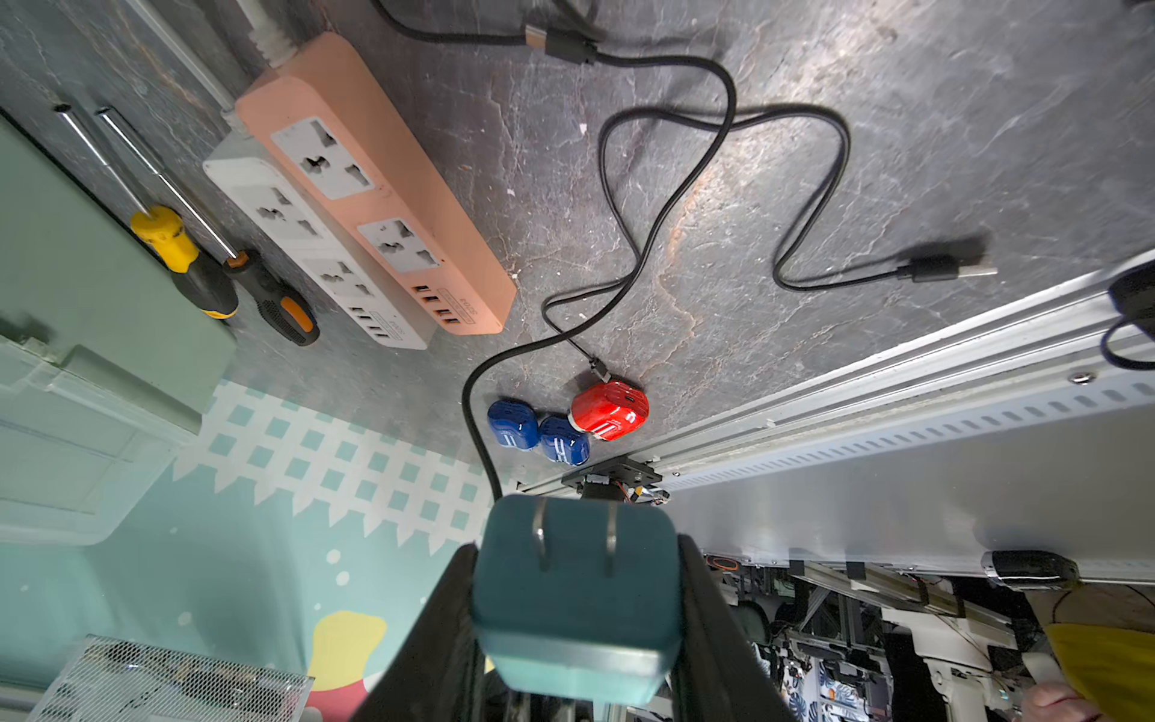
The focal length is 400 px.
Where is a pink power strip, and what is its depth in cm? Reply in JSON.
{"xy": [381, 187], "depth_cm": 18.5}
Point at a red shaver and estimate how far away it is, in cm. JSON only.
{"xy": [609, 409], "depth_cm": 33.7}
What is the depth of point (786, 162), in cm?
16.6
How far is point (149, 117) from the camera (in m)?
0.225
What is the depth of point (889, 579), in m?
0.705
